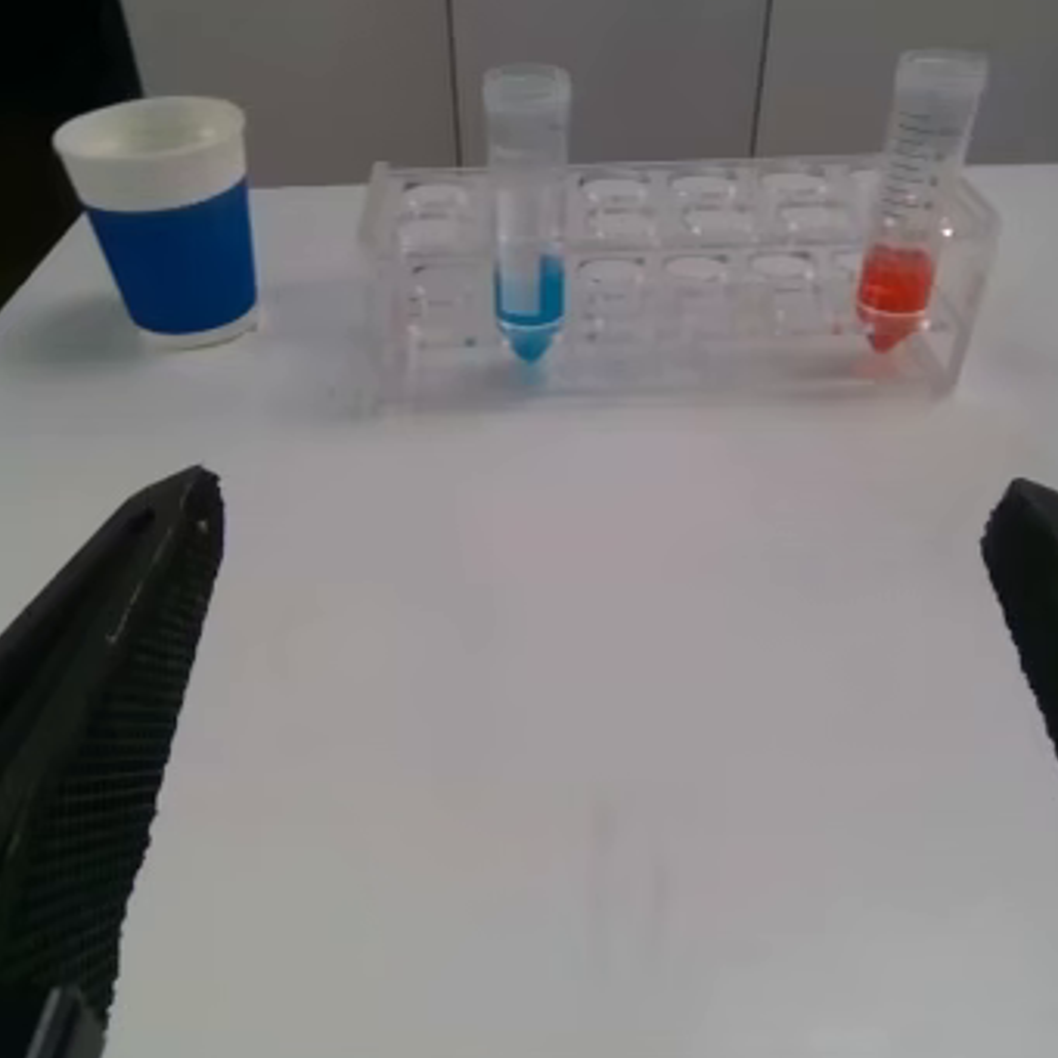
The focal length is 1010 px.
Give me the width of the blue paper cup, please. I need it in inches.
2.5 in.

length the blue paper cup please
I need it in inches.
4.3 in.

What's the camera's distance to the blue paper cup? I need it in inches.
16.6 in.

